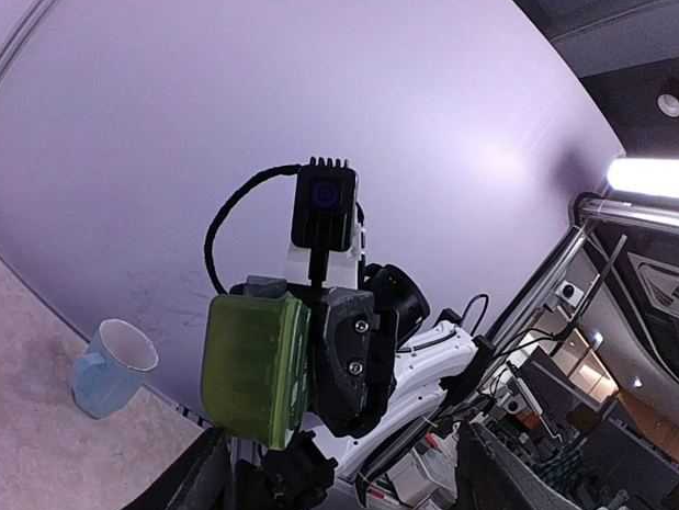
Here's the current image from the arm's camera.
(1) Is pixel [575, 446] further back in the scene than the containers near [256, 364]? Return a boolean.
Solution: True
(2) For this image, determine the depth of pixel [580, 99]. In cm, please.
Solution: 63.0cm
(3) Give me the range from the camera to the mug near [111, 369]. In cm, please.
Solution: 35.9cm
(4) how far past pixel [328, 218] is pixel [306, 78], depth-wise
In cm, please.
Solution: 32.6cm
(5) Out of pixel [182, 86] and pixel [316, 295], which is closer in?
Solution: Pixel [316, 295]
